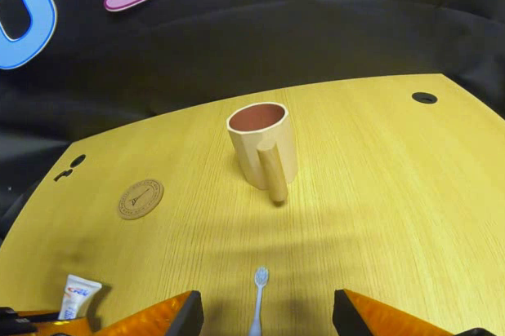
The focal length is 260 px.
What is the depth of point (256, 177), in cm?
35.1
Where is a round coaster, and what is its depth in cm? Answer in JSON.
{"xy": [140, 196], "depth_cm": 41.4}
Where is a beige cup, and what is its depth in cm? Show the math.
Position in the image: (260, 121)
Endpoints: (239, 162), (293, 143)
Size in pixels = √((293 - 239)² + (162 - 143)²) = 57 px
Physical size ≈ 7.4 cm
Depth = focal length · physical size / size in pixels = 260 · 7.4 / 57 = 33.8 cm
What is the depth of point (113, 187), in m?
0.46
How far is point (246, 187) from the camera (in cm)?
37.5
